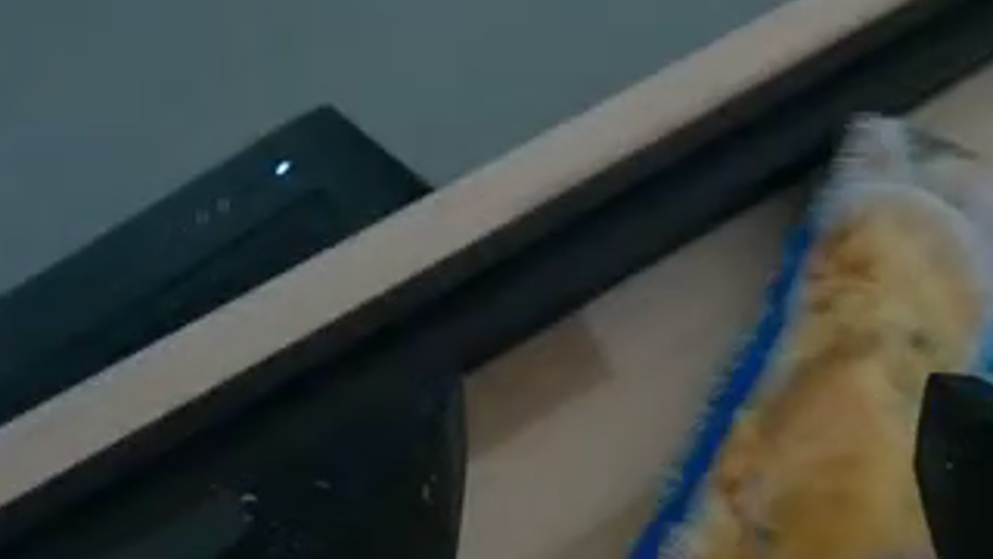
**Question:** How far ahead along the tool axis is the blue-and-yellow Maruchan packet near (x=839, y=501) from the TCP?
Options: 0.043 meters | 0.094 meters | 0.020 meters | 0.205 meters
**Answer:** 0.043 meters

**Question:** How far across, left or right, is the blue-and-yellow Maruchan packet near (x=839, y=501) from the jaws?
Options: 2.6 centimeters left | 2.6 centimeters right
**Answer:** 2.6 centimeters right

